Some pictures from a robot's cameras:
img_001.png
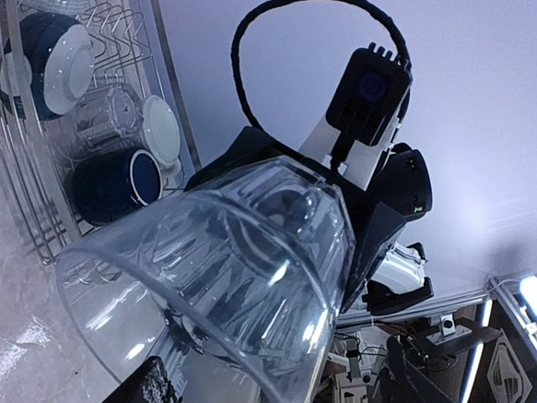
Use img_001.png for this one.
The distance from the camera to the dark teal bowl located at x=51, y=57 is 9 in.
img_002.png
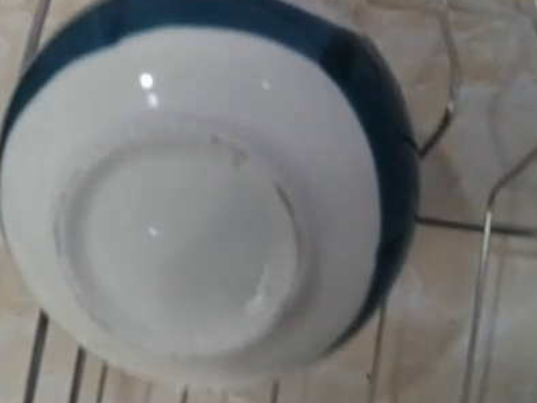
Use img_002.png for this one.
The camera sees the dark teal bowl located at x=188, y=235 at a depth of 6 in.
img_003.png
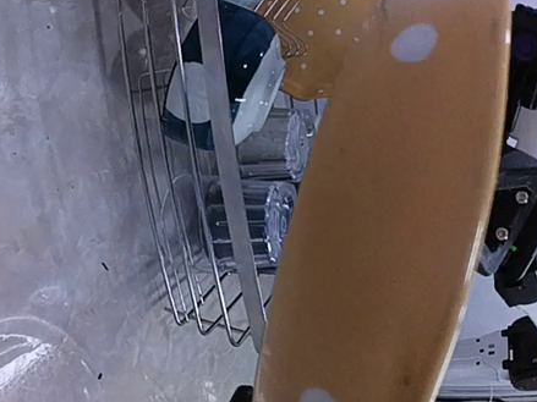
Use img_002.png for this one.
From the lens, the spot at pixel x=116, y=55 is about 6 in away.
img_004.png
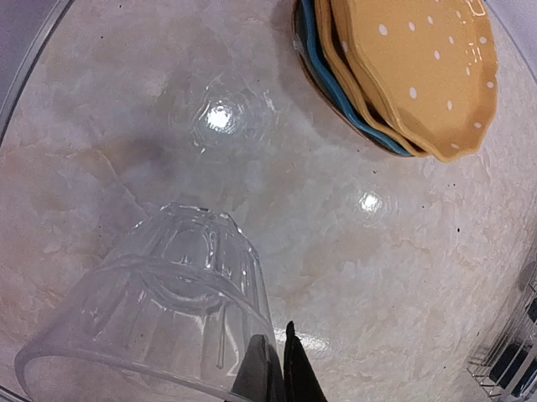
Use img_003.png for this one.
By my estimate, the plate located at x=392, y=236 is 2 in from the camera.
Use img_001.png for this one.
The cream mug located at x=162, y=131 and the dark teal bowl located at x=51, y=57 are 8 in apart.
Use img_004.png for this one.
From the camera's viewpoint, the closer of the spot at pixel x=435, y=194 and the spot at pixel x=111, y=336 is the spot at pixel x=111, y=336.
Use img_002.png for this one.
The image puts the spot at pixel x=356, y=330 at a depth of 7 in.
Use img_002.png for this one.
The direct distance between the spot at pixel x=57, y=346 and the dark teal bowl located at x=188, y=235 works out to 6 in.
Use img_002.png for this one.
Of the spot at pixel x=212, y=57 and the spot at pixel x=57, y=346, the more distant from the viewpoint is the spot at pixel x=57, y=346.
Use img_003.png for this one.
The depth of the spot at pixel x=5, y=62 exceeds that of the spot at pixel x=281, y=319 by 6 in.
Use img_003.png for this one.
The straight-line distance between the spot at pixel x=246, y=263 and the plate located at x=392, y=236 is 9 in.
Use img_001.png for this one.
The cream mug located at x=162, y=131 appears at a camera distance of 17 in.
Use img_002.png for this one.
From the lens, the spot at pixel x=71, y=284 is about 6 in away.
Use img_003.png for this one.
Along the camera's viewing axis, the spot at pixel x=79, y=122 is 11 in out.
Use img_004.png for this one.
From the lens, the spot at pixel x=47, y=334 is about 8 in away.
